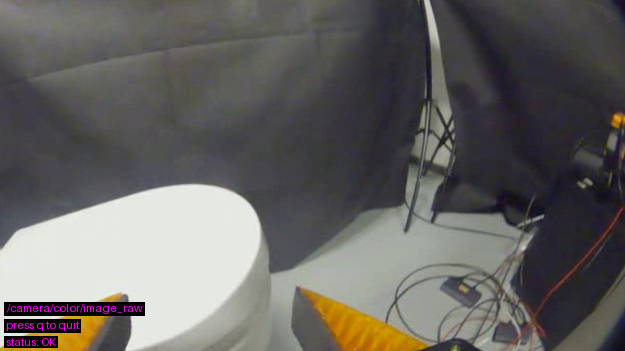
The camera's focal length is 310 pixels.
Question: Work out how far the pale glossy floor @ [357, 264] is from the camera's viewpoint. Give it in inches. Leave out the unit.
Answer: 31.6

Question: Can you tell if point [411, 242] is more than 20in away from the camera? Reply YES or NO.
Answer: YES

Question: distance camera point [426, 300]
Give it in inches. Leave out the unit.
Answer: 26.0

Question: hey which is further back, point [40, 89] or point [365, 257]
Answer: point [365, 257]

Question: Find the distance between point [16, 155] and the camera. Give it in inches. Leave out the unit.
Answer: 17.7

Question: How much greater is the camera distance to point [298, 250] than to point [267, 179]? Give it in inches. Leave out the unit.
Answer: 4.8

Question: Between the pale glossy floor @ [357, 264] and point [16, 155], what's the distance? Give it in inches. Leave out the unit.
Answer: 34.8

